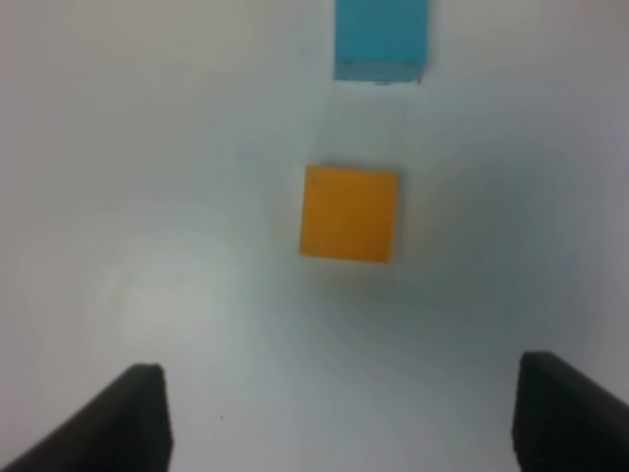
Prompt: What's the distance from the claw tips to the orange cube near (x=348, y=216)?
Response: 5.7 in

